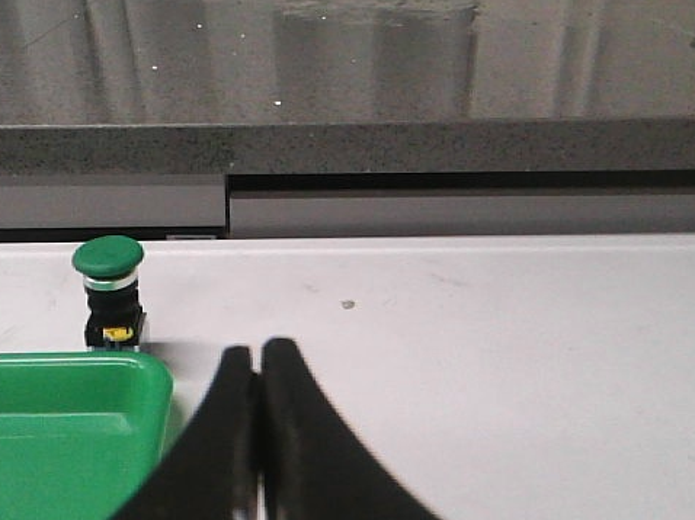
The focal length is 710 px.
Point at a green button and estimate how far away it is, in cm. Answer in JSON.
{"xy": [103, 257], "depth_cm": 38.4}
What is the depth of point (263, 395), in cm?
9.4
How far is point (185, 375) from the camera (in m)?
0.416
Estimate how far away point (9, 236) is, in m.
0.573
